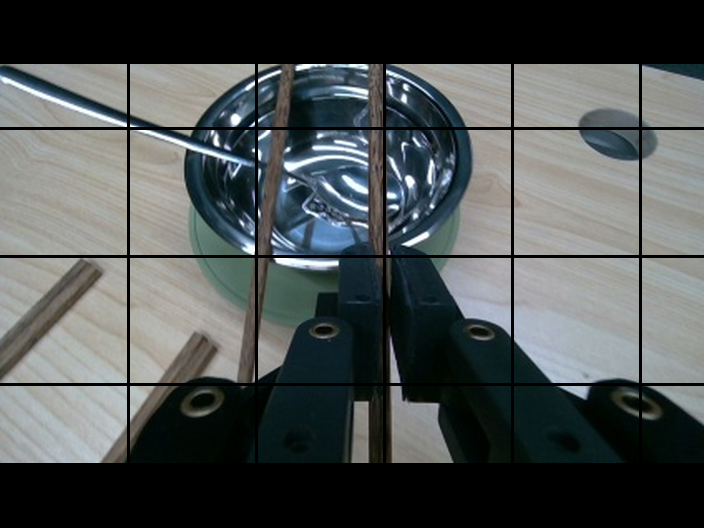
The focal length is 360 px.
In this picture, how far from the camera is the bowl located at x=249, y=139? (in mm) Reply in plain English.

About 202 mm.

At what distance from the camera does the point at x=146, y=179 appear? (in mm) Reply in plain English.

It's about 234 mm away.

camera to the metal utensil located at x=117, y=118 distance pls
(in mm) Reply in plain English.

I'd estimate 157 mm.

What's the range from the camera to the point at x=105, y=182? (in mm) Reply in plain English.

Depth: 233 mm.

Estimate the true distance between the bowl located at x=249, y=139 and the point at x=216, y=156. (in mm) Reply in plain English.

Roughly 32 mm.

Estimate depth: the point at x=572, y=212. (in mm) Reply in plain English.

Around 216 mm.

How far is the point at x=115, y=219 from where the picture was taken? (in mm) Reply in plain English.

Around 219 mm.

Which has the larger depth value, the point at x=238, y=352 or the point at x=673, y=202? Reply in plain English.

I'd go with the point at x=673, y=202.

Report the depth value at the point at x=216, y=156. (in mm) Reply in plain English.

Looks like 177 mm.

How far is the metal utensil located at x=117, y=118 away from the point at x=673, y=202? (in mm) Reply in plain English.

Best guess: 306 mm.

